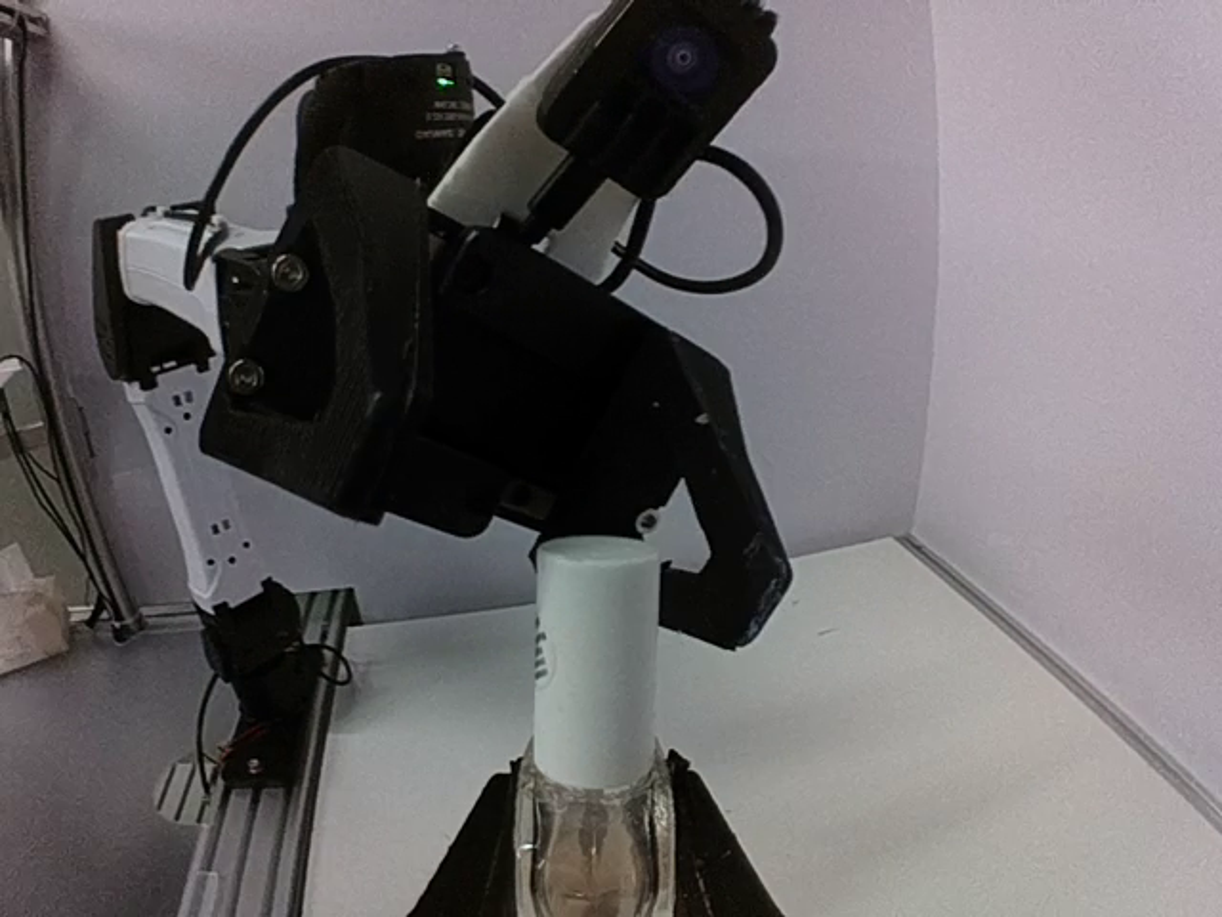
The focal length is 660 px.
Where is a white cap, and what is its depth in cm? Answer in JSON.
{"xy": [600, 583], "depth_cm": 7.4}
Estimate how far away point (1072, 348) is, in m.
0.540
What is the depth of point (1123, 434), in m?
0.486
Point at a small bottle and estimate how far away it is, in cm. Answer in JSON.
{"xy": [596, 803], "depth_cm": 7.4}
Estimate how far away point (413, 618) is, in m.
0.779
